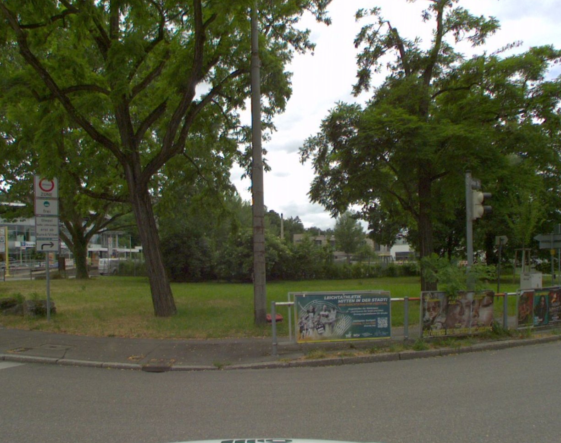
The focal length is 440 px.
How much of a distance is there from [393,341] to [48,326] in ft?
28.2

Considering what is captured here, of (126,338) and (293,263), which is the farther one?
(293,263)

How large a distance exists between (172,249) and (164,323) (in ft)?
72.1

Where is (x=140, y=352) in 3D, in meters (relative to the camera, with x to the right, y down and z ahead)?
(-2.79, 2.56, 8.38)

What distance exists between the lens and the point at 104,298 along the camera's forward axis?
57.2ft

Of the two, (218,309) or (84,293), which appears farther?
(84,293)

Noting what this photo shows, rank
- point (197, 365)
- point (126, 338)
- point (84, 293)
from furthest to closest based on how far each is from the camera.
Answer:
point (84, 293) → point (126, 338) → point (197, 365)

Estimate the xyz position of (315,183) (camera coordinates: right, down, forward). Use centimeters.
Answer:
(118, -131, 1635)

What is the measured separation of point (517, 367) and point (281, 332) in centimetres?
475

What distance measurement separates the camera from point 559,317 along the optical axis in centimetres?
1277

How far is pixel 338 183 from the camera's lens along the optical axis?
16312 millimetres

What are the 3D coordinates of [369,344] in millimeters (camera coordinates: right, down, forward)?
(1720, 2423, 8772)

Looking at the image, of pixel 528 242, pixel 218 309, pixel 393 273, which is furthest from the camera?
pixel 393 273

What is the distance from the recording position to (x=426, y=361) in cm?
781

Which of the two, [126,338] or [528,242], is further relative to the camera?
[528,242]

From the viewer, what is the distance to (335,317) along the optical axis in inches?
329

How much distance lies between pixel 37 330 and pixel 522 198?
25.0 metres

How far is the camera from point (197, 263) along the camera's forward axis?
3148 centimetres

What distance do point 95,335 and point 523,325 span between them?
31.8 ft

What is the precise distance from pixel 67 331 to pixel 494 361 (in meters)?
9.29

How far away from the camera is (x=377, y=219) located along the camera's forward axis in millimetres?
30543

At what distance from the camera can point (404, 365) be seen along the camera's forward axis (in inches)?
297

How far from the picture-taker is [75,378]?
22.1 feet
